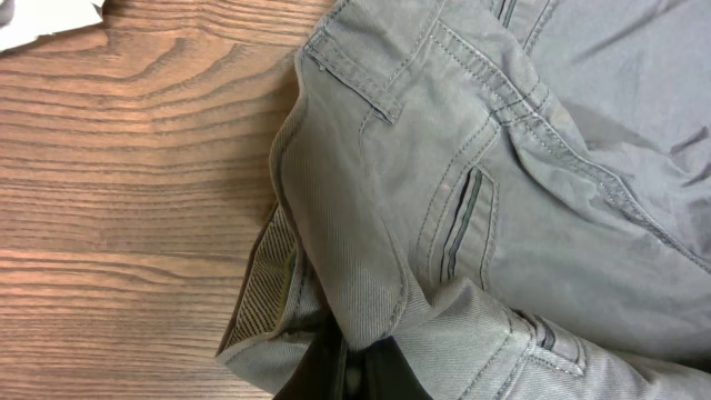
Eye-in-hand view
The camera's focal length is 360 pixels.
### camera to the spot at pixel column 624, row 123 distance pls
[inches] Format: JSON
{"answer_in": 9}

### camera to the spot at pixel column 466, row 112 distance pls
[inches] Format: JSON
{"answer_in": 8}

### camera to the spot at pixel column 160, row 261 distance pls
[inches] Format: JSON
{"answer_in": 8}

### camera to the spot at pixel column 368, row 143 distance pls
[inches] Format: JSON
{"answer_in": 8}

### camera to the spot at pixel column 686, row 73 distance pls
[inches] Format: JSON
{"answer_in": 9}

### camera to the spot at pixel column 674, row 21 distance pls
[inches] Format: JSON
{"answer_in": 9}

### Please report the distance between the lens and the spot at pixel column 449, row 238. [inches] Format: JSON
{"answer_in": 9}

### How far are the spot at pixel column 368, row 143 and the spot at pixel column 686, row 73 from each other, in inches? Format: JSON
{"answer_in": 8}

